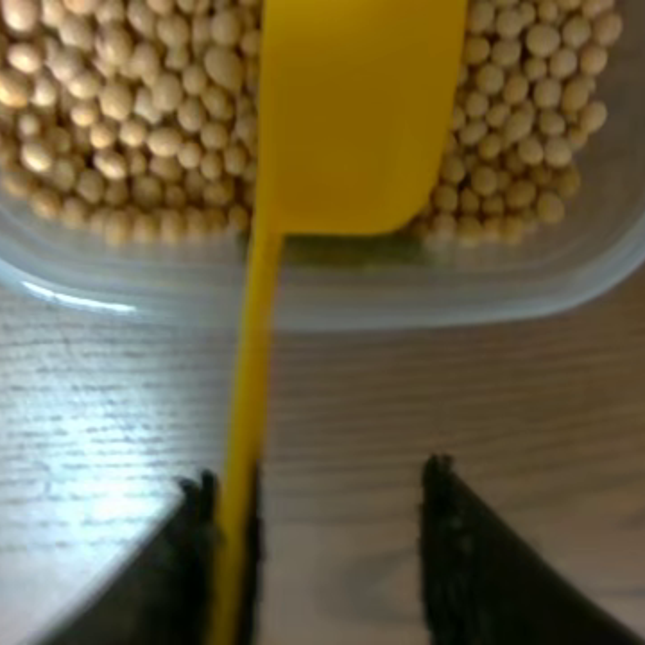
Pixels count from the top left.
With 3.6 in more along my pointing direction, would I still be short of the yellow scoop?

no

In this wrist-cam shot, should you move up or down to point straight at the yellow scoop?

up

